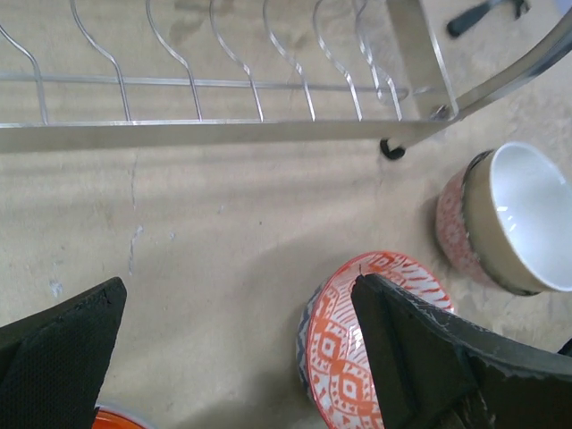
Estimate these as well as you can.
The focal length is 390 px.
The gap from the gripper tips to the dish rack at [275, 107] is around 185 millimeters.
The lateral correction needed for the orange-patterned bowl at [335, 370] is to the right.
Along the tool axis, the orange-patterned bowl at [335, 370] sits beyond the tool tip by 16 millimeters.
